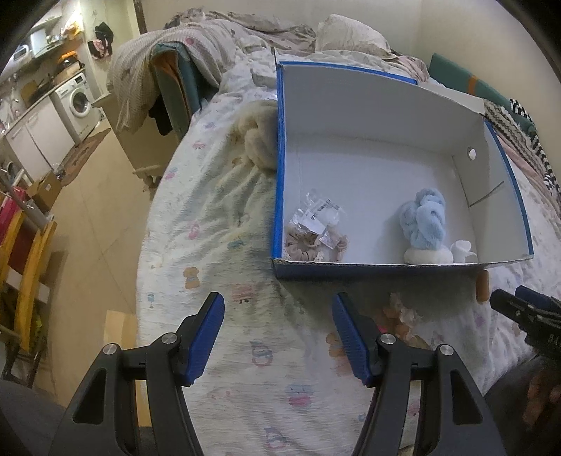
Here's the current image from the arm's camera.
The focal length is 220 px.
pixel x=302, y=87 camera distance: 22.2 centimeters
pixel x=200, y=161 camera distance: 32.1 centimeters
lens-to-pixel x=387, y=338 distance: 7.1 centimeters
farthest of pixel x=254, y=345 and pixel x=287, y=282: pixel x=287, y=282
distance pixel x=302, y=87 to pixel x=387, y=338: 27.4 centimeters
